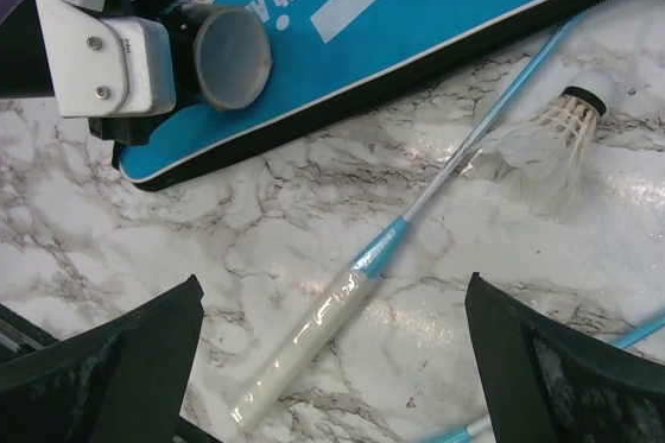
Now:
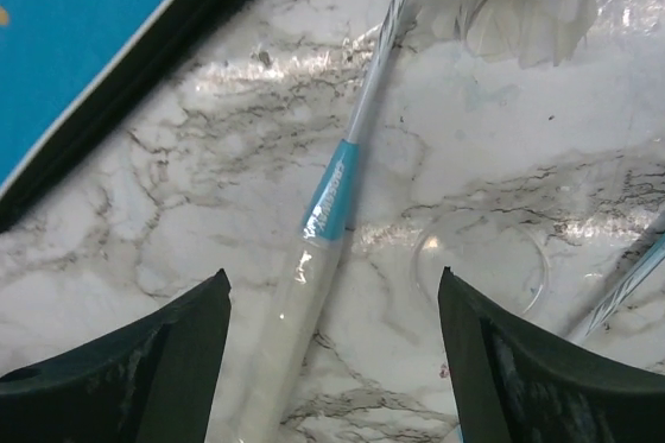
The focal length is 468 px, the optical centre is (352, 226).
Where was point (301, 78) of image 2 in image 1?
[389, 168]
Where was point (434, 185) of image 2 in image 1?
[448, 268]
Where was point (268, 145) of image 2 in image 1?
[352, 202]
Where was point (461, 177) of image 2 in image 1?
[468, 269]
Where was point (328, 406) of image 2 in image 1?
[318, 399]
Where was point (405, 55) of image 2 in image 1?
[459, 179]
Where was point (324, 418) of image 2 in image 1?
[312, 407]
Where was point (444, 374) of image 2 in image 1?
[410, 405]
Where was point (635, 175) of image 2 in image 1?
[582, 310]
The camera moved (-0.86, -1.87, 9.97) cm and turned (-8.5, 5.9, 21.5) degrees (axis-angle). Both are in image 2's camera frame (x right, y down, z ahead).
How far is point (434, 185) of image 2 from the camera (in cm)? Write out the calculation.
Match in image 1: (448, 268)
Lens distortion: small
Without the rotation = (448, 268) rotated by (8.5, -5.9, -21.5) degrees = (396, 171)
Parallax in x = 396 - 434 = -38 px
Pixels from centre = 396 - 352 = 44 px
Depth = (focal length × move right - pixels from centre × move ahead) / parallax = (468 × (-0.86) - 44 × 9.97) / (-38) = (-402.48 - 438.68) / (-38) = -841.16 / (-38) = 22.1 cm
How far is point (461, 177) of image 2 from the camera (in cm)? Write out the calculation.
Match in image 1: (468, 269)
Lens distortion: small
Without the rotation = (468, 269) rotated by (8.5, -5.9, -21.5) degrees = (414, 165)
Parallax in x = 414 - 461 = -47 px
Pixels from centre = 414 - 352 = 62 px
Depth = (focal length × move right - pixels from centre × move ahead) / parallax = (468 × (-0.86) - 62 × 9.97) / (-47) = (-402.48 - 618.14) / (-47) = -1020.62 / (-47) = 21.7 cm
